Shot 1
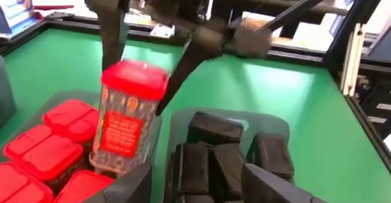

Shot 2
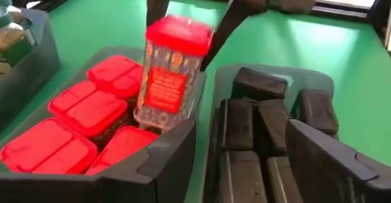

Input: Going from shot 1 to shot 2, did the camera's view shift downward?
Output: yes
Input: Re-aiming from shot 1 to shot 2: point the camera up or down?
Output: down
